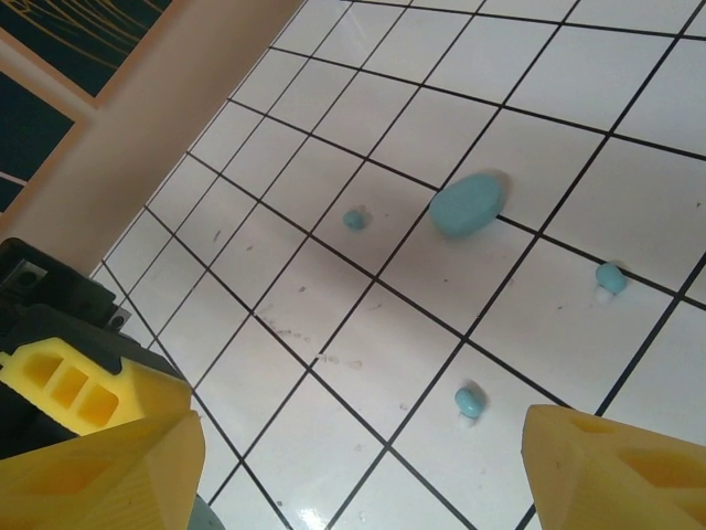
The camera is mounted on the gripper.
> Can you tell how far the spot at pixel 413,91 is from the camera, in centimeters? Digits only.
46.8
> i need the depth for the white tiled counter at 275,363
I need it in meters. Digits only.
0.410
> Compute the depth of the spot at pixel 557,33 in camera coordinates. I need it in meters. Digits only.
0.407
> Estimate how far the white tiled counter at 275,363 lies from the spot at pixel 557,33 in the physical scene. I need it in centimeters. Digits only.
40.9
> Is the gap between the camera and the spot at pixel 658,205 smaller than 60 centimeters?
Yes
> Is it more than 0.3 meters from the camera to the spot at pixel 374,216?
Yes
